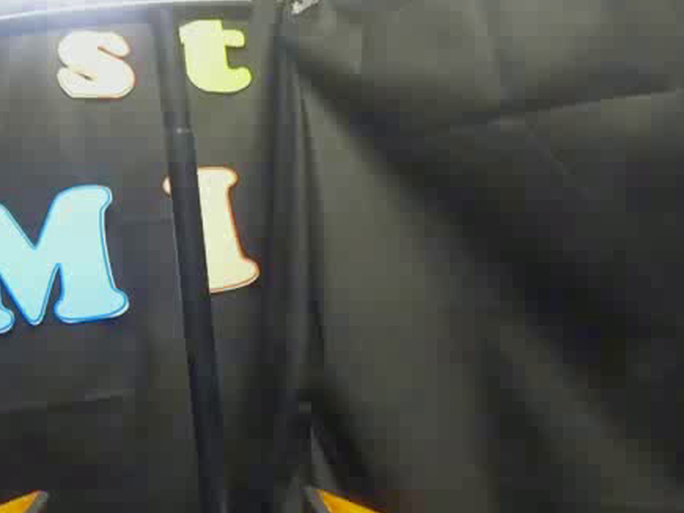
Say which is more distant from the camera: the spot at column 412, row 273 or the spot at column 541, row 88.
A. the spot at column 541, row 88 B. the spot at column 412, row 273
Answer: B
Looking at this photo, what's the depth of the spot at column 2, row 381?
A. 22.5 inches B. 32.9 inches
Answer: B
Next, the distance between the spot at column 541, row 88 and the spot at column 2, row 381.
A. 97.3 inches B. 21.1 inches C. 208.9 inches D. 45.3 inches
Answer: D
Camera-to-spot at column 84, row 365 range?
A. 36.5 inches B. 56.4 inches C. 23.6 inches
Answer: A
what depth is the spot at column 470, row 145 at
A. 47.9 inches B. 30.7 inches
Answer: B
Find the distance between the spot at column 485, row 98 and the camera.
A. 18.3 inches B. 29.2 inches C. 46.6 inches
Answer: B
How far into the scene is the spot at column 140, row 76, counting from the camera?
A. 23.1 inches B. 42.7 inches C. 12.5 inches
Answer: B
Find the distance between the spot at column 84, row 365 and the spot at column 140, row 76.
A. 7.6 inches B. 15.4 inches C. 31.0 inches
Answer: C
